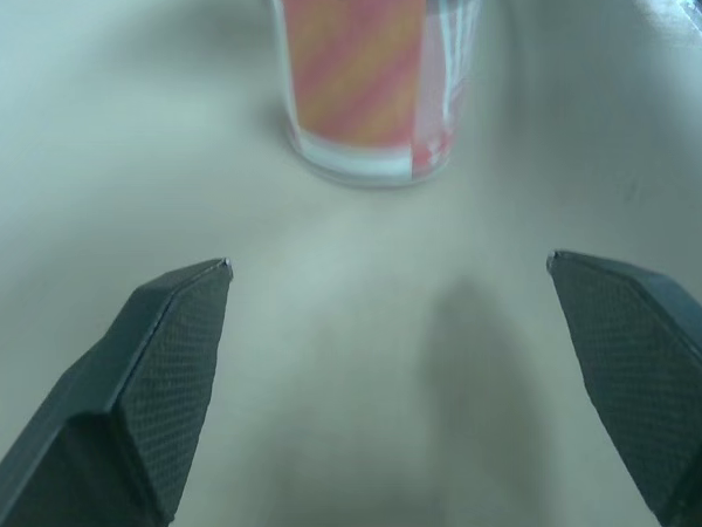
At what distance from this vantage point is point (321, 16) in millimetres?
111

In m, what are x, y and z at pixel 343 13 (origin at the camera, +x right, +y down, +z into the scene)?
(-0.002, -0.060, 0.109)

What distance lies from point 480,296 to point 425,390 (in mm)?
28

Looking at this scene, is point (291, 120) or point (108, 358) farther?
point (291, 120)

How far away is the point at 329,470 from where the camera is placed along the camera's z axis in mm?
91

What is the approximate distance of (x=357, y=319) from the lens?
0.369ft

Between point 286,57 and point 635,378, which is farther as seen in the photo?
point 286,57

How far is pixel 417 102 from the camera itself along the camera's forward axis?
12.9 centimetres

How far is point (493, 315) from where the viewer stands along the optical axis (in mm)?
111

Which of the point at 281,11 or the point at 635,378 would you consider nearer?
the point at 635,378

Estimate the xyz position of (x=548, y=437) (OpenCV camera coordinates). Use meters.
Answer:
(0.040, 0.035, 0.093)

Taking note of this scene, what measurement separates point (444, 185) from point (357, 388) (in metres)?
0.066

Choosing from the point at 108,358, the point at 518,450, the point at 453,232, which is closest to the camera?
the point at 108,358

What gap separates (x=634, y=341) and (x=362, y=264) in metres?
0.067

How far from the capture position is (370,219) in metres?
0.130

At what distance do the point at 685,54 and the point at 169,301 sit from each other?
0.212 m

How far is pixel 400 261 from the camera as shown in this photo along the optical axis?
12.3 cm

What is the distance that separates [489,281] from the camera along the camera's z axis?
4.61 inches

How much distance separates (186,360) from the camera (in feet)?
0.243

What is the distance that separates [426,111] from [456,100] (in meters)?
0.014

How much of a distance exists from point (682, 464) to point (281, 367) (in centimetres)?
7.2

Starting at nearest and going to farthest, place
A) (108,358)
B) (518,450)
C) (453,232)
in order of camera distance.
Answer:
(108,358) → (518,450) → (453,232)

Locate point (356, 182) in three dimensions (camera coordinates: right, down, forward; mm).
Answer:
(2, -24, 137)
